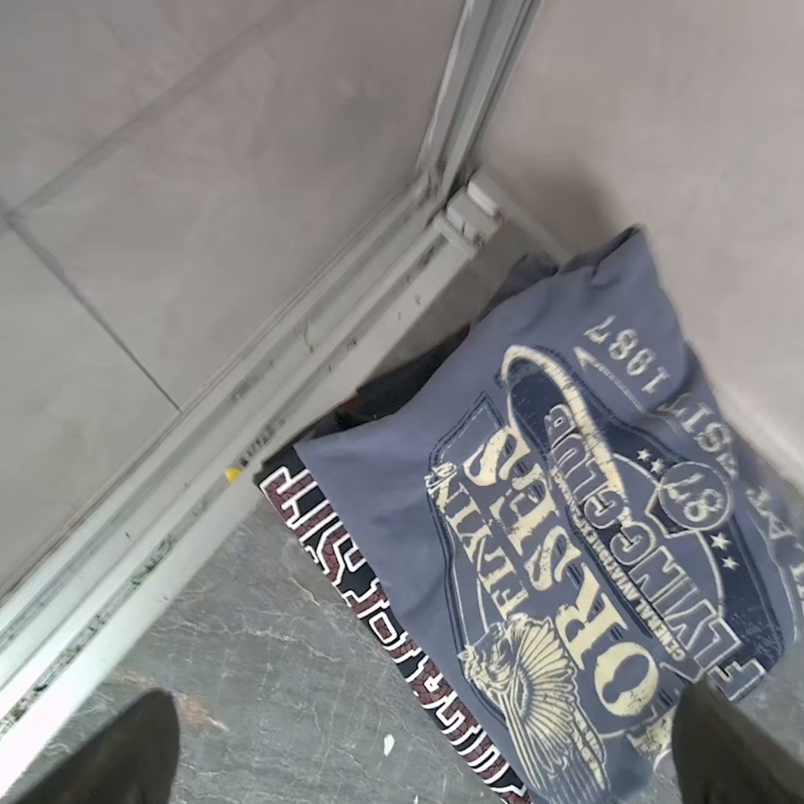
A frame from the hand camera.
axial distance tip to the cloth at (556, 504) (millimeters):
173
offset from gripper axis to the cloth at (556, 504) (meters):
0.074 right, 0.066 down
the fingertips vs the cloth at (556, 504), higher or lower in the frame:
lower
